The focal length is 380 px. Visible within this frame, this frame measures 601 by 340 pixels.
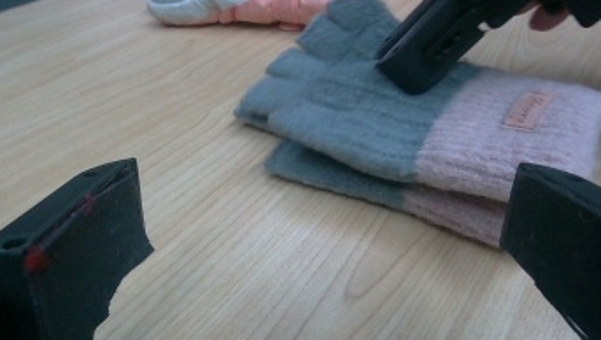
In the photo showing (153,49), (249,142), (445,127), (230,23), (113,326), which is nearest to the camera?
(113,326)

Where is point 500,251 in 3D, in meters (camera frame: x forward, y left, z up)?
(0.147, -0.076, -0.031)

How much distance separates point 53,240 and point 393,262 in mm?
116

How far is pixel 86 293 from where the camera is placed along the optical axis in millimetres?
69

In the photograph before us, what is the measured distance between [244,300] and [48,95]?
217 millimetres

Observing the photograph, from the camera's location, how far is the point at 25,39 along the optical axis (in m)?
0.331

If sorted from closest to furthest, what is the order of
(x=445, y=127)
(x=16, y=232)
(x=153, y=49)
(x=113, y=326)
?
(x=16, y=232), (x=113, y=326), (x=445, y=127), (x=153, y=49)

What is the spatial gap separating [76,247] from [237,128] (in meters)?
0.152

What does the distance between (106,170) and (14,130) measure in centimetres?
19.6

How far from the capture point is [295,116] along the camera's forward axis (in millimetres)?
177

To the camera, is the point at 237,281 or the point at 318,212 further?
the point at 318,212

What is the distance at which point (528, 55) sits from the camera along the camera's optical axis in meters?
0.259

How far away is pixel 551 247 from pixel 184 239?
0.418 feet

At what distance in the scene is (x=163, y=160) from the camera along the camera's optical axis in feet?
0.643

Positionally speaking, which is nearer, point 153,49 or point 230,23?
point 153,49

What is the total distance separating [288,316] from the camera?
131mm

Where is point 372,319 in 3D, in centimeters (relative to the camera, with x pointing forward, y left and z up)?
(12.9, -2.4, -5.0)

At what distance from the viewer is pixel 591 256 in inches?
2.79

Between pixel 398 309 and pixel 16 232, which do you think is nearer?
pixel 16 232

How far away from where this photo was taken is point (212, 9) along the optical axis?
307 mm

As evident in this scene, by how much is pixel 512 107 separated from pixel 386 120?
4.8cm

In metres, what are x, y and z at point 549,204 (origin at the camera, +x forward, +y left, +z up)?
(0.079, -0.051, -0.007)

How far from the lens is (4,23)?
0.365 m
